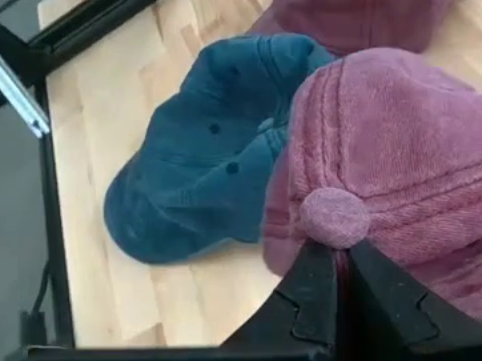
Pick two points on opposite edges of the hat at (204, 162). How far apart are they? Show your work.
Actual span ≈ 22.0 cm
Edge pixels: (163, 262), (256, 37)
Span in the image = √((256 - 163)² + (262 - 37)²) = 243 px
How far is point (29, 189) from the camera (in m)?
0.550
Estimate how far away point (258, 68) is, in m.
0.373
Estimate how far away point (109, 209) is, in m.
0.426
